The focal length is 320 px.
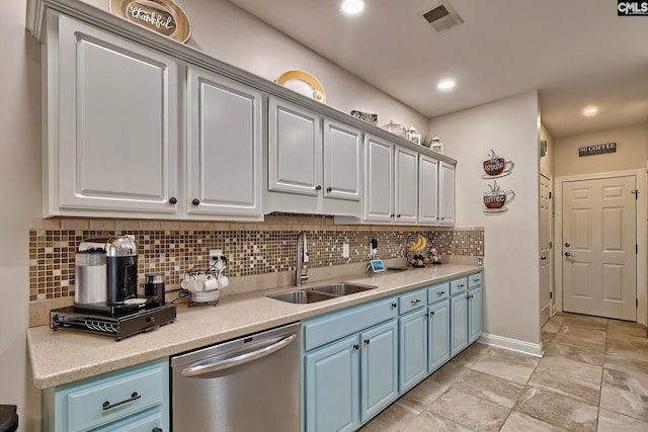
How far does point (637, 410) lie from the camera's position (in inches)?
92.9

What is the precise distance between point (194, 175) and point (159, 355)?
0.83m

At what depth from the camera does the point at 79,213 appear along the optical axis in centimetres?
127

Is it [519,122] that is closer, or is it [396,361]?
[396,361]

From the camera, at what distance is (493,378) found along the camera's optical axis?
2.85 metres

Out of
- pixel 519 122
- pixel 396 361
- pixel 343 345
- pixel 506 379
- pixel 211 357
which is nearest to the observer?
pixel 211 357

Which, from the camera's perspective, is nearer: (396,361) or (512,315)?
(396,361)

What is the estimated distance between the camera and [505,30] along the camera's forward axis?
94.0 inches

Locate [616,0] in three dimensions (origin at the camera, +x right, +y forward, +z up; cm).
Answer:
(189, 209, 140)

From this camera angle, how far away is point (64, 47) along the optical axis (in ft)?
4.07

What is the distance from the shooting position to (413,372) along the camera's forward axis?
2508mm

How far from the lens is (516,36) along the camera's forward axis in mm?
2463

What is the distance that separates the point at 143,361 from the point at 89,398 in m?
0.16

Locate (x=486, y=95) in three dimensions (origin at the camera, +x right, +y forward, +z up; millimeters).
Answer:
(1794, 3555, 1330)

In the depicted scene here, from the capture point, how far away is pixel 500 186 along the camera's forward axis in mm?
3664

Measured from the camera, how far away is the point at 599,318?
476 cm

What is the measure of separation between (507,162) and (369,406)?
9.75 ft

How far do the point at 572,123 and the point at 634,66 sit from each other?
68.8 inches

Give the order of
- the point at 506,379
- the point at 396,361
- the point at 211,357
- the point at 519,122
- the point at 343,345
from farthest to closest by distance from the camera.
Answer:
the point at 519,122 → the point at 506,379 → the point at 396,361 → the point at 343,345 → the point at 211,357

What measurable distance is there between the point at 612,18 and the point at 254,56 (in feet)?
8.24

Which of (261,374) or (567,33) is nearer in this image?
(261,374)

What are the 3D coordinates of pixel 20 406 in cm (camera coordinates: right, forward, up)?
(-129, 137, -81)

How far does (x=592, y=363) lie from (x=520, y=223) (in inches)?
59.3
